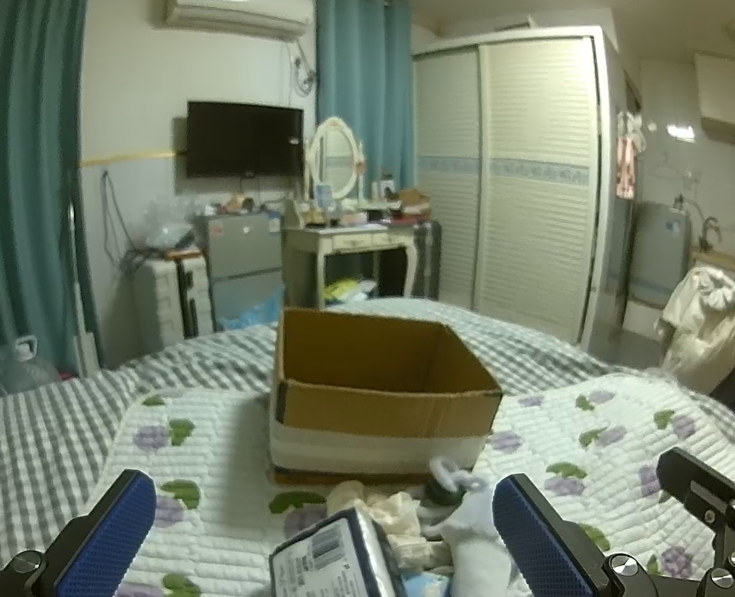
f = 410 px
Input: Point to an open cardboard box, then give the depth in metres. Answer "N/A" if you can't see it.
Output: x=385, y=408, 0.35 m
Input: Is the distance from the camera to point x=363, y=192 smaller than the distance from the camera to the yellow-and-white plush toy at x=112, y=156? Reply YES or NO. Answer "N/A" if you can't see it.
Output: N/A
